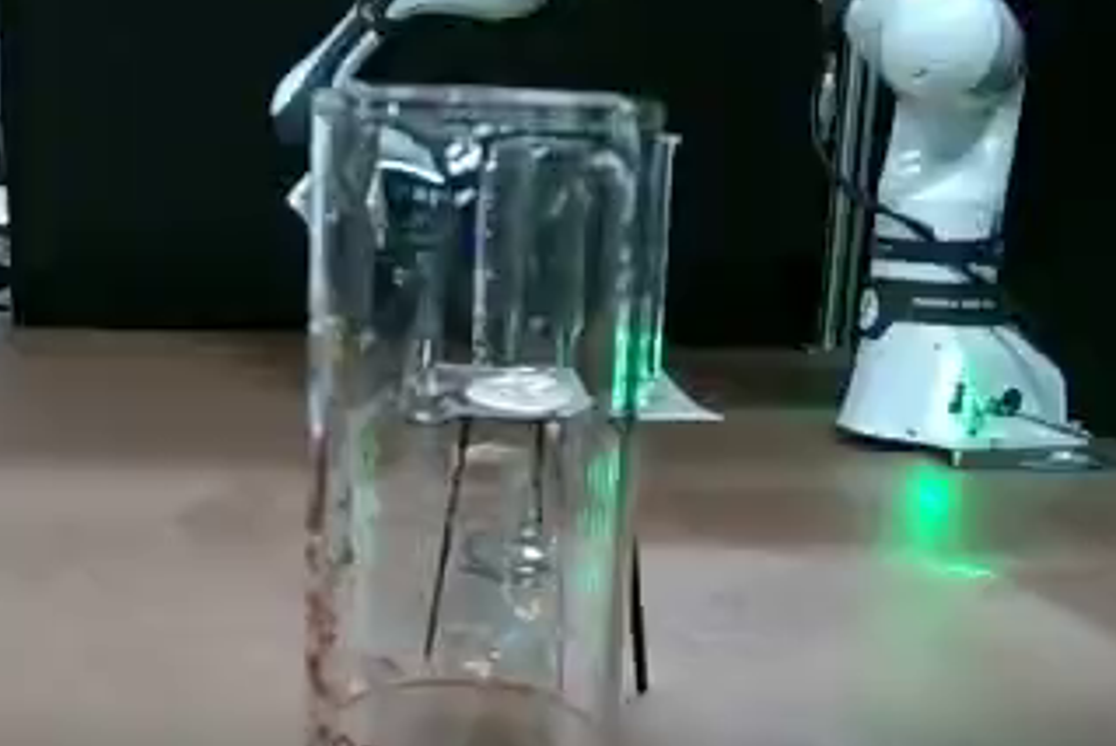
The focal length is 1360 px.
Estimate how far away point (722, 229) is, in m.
1.830
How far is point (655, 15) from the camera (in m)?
1.744
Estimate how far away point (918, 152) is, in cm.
117.1
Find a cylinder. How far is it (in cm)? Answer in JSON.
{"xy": [488, 218], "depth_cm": 11.4}
